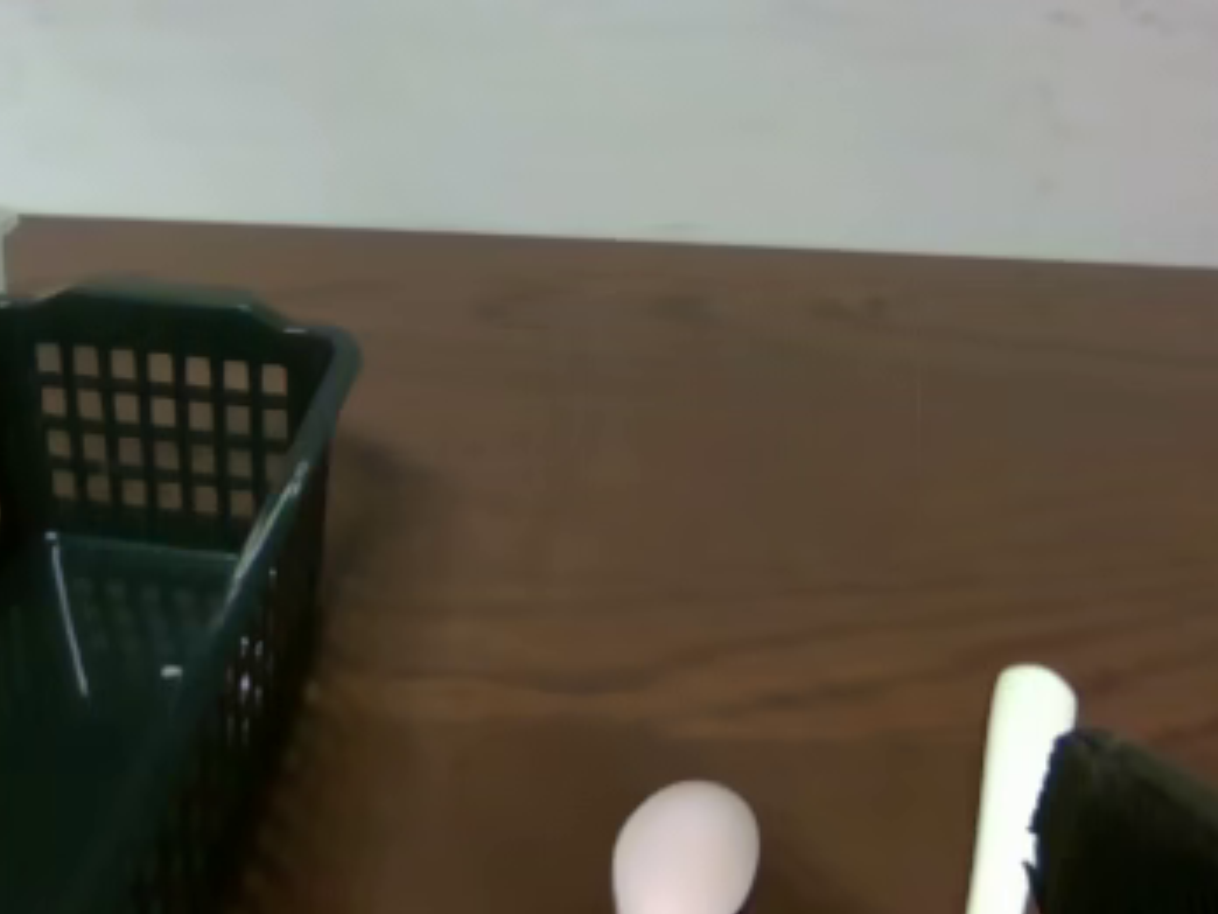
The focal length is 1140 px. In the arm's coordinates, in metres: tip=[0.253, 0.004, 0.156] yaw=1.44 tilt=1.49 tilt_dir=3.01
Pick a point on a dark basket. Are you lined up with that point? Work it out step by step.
Dark basket: pixel (138, 516)
Going straight down, the gripper lands: below the picture
Gap right in the picture ≈ -0.118 m
Gap up in the picture ≈ 0.237 m
Picture right, in the arm's axes = (cos(yaw), sin(yaw)) = (cos(1.44), sin(1.44)) = (0.130, 0.991)
Picture up, in the arm's axes = (-sin(yaw), cos(yaw)) = (-0.991, 0.130)
Move = gap right × picture right + gap up × picture up = -0.118 × (0.130, 0.991) + 0.237 × (-0.991, 0.130) = (-0.250, -0.086) m
New position = tip + move = (0.253, 0.004) + (-0.250, -0.086) = (0.003, -0.082) m
Distance to move = √((-0.250)² + (-0.086)²) = 0.264 m
Lined up (within 0.02 m)? 0.264 ≥ 0.02, so no
